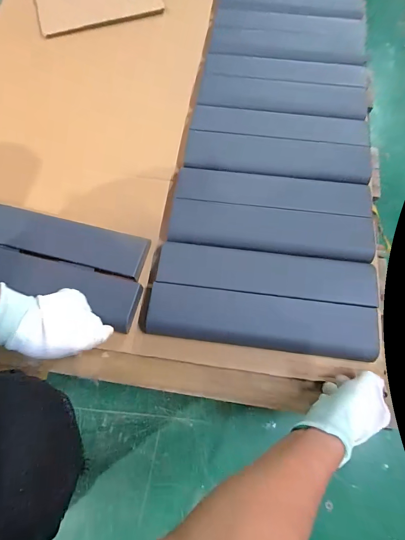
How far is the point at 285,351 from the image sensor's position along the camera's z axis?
0.440 metres

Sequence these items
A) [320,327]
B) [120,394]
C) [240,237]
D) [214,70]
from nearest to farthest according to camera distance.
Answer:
1. [320,327]
2. [240,237]
3. [120,394]
4. [214,70]

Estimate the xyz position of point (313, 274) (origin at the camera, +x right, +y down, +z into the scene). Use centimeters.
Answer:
(16.8, 0.7, 45.5)

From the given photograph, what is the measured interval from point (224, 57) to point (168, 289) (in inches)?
19.99

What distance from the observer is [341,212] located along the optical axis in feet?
1.616

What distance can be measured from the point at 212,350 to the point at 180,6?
32.96 inches

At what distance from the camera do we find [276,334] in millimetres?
430

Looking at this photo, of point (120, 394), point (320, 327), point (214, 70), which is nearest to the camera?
point (320, 327)

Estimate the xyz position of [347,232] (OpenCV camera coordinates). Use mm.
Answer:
(231, -60, 482)

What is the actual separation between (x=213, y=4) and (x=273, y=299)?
2.464ft

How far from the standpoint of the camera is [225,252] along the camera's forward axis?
47.4 cm

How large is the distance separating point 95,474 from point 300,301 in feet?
1.403

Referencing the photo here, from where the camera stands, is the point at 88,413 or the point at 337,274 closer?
the point at 337,274

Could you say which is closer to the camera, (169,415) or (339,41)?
(169,415)

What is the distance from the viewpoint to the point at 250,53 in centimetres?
63.5

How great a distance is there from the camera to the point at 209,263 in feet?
1.527

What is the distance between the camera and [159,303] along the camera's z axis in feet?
1.460

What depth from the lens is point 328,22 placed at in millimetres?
649

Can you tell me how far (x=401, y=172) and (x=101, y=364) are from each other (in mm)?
767

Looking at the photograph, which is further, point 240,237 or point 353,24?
point 353,24

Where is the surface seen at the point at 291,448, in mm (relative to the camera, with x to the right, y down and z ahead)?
(86, 172, 291)

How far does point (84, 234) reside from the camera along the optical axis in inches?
18.86

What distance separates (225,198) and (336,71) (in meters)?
0.374
